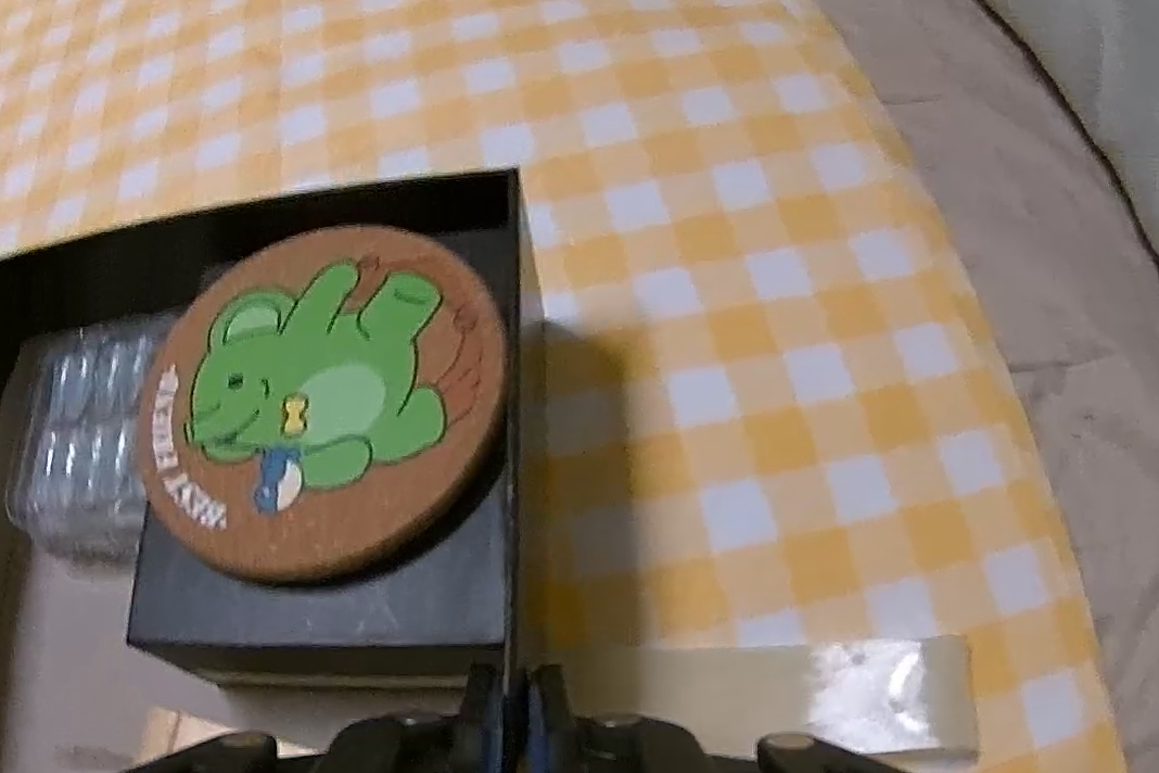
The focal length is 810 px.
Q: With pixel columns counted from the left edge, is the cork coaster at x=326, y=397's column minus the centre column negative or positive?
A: negative
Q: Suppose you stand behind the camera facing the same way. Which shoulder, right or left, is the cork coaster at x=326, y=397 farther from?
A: right
